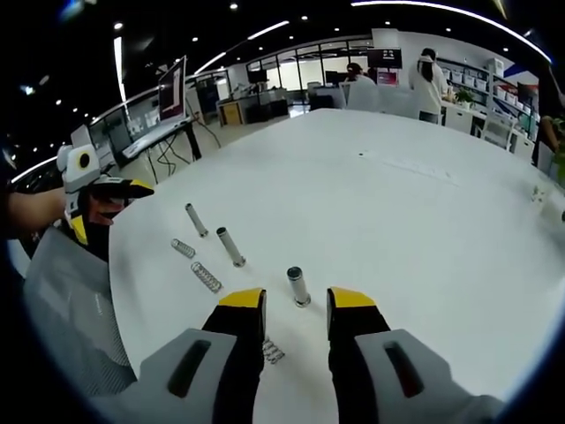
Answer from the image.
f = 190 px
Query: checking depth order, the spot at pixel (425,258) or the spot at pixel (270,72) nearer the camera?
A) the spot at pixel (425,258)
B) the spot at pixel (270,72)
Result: A
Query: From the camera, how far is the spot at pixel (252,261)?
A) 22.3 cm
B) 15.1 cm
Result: A
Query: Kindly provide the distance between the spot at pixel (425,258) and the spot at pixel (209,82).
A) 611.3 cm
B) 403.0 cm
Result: A
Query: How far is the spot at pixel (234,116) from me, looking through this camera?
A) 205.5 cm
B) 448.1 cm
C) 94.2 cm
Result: B
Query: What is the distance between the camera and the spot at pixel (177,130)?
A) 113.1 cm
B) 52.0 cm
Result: B
